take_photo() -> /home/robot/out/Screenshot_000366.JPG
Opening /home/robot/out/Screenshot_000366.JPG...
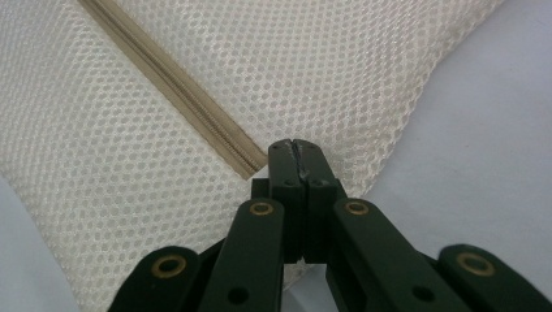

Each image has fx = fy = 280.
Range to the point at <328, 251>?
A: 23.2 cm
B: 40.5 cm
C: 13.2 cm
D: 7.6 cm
D
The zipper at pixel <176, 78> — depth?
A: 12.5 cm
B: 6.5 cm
A
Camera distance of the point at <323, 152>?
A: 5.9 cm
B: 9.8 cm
B
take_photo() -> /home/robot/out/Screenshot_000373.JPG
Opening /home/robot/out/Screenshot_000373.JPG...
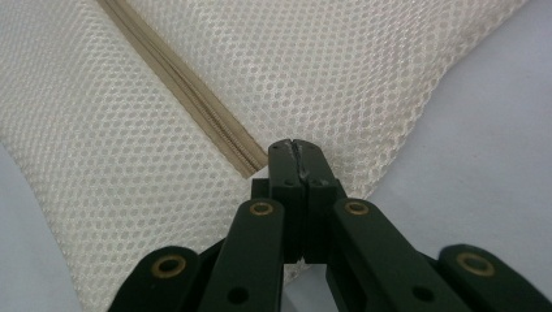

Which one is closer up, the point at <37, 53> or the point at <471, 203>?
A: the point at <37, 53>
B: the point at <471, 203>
B
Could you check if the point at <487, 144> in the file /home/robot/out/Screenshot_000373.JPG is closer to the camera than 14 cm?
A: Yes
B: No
A
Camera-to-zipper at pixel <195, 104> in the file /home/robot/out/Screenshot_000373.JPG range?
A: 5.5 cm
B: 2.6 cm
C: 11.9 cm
C
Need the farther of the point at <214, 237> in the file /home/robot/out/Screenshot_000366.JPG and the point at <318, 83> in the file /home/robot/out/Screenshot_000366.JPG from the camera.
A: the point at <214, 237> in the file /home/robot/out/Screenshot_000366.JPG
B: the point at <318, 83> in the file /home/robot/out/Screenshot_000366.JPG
B
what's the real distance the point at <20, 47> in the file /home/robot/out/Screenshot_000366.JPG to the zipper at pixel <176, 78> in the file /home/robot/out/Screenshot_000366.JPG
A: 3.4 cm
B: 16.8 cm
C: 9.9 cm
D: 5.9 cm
C
